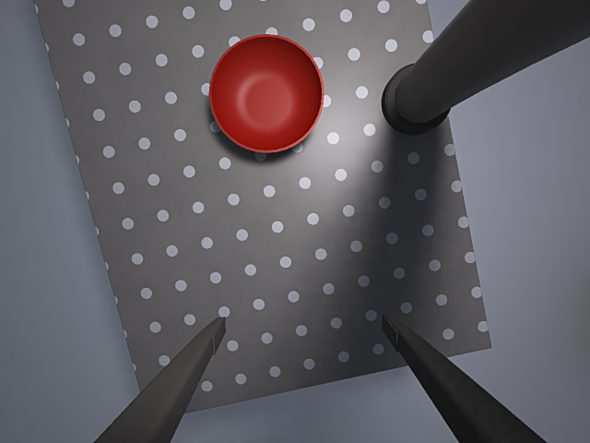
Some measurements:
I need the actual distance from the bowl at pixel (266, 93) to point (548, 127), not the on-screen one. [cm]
115.2
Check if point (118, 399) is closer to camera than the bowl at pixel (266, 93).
No.
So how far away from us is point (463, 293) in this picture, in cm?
41.3
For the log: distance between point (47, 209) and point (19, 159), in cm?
20.4
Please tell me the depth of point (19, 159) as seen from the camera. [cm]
104.4
